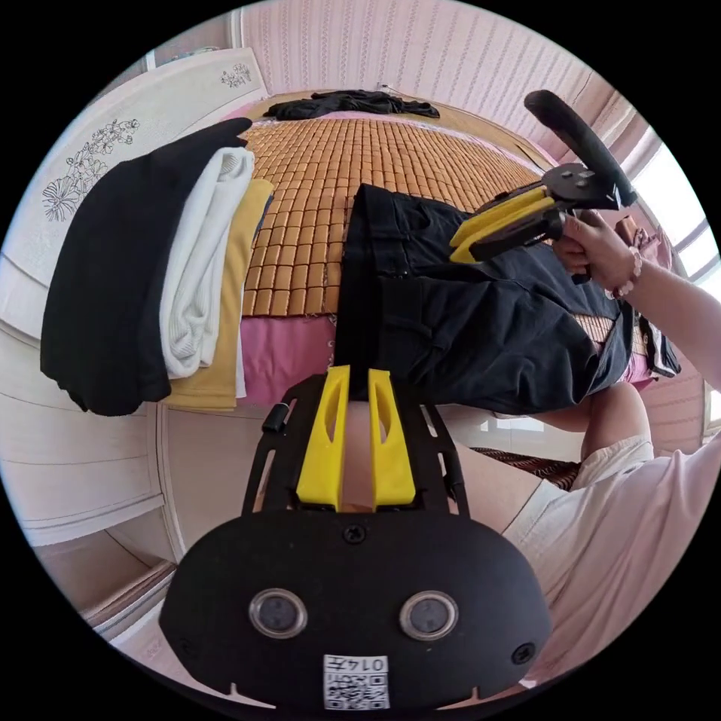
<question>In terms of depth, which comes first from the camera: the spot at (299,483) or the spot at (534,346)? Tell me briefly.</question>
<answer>Looks like the spot at (299,483).</answer>
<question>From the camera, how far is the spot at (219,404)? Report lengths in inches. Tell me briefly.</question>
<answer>Estimated at 8.9in.</answer>
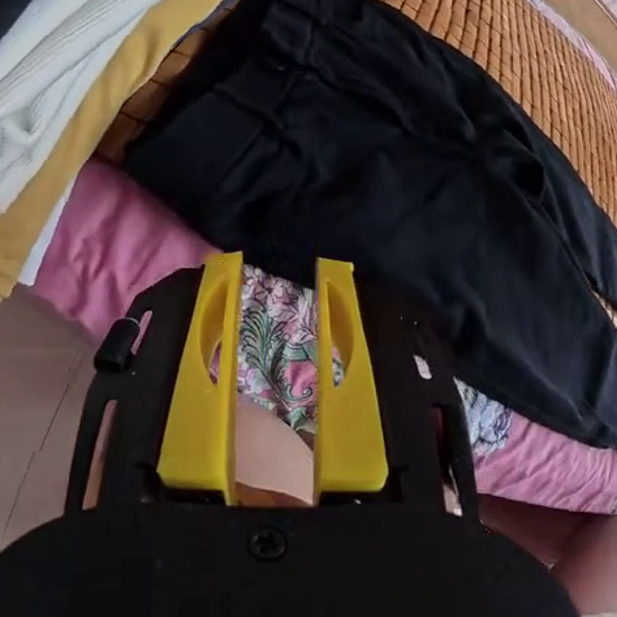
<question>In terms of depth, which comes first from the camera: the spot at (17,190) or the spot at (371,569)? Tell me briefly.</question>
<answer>Looks like the spot at (371,569).</answer>
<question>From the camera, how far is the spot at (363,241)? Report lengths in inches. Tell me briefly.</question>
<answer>Estimated at 12.3in.</answer>
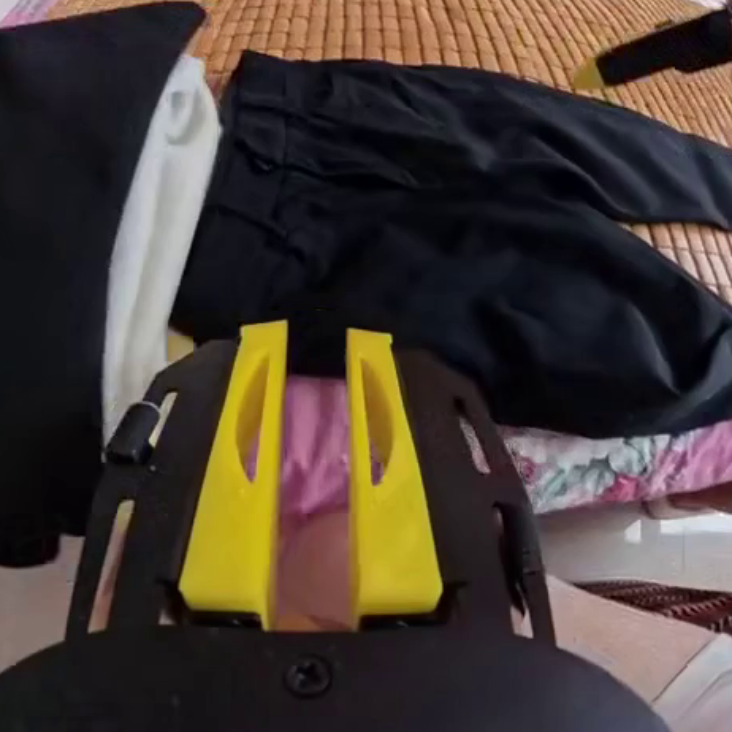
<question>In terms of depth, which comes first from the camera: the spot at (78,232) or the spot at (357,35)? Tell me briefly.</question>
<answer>Looks like the spot at (78,232).</answer>
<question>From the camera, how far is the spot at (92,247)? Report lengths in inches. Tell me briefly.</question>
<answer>Estimated at 7.1in.</answer>
